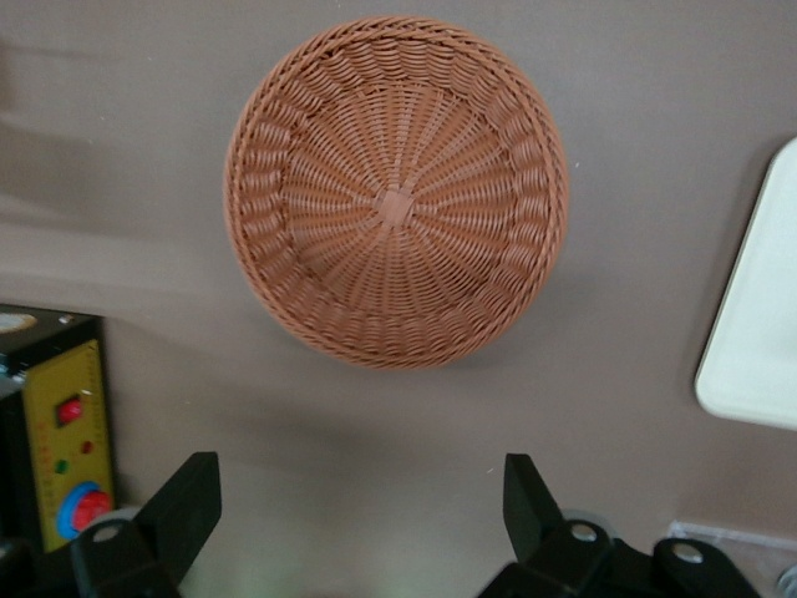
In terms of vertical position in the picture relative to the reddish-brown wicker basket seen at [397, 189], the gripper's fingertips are further down.
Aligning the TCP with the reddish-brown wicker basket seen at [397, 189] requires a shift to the right.
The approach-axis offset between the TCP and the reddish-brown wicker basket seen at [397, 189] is 12.3in.
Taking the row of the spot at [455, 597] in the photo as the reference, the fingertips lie above it.
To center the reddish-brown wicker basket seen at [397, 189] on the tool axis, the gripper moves 0.4in to the right and 4.4in up.
